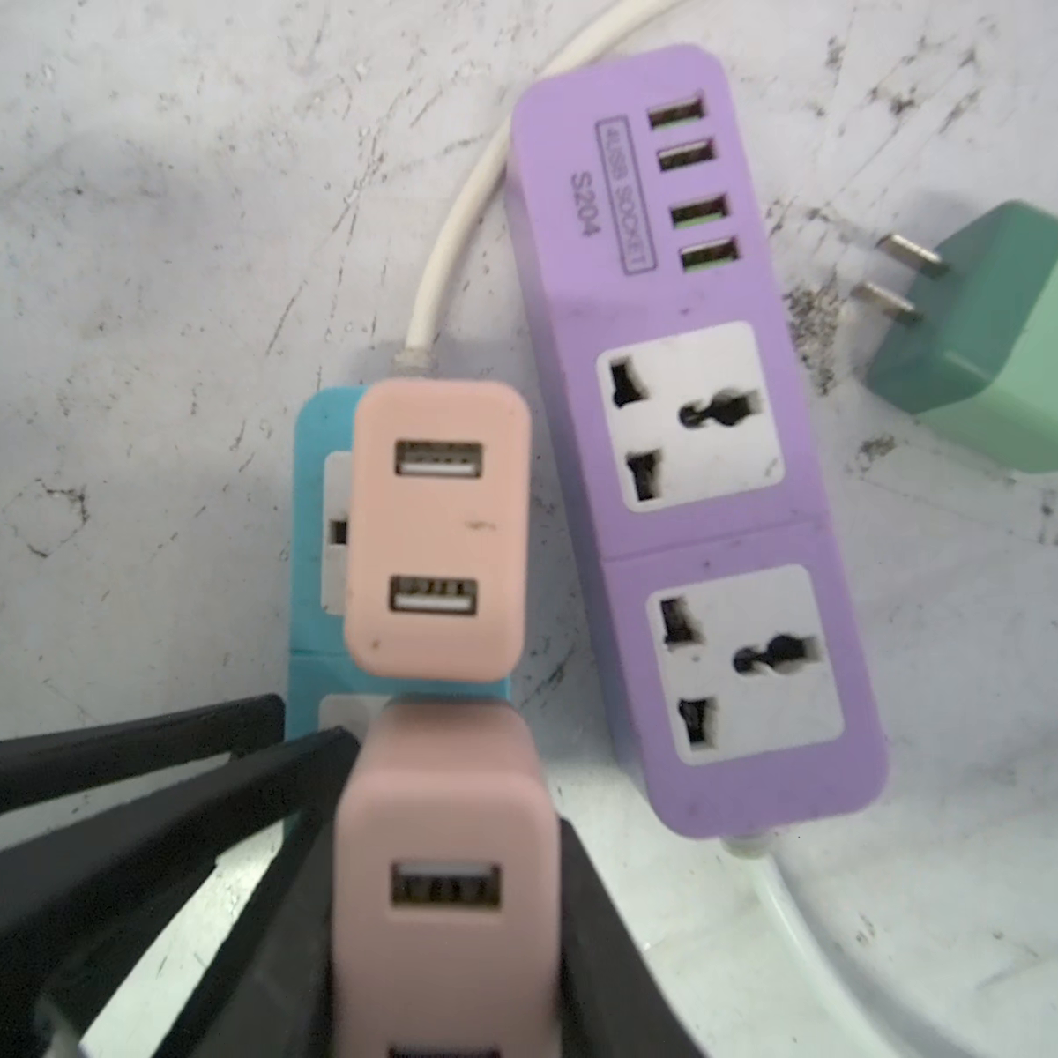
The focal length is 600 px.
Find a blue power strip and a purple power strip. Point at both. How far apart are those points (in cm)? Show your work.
Blue power strip: pixel (336, 692), depth ≈ 12.9 cm
Purple power strip: pixel (671, 376), depth ≈ 12.8 cm
Difference in the image plane ≈ 9.6 cm
Depth difference = 12.9 - 12.8 = 0.1 cm
Straight-line distance = √(difference in the image plane² + depth difference²) = √(9.6² + 0.1²) = 9.6 cm
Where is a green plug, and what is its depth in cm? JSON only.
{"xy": [1035, 343], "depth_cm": 12.7}
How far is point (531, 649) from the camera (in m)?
0.156
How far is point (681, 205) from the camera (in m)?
0.133
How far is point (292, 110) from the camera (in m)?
0.172
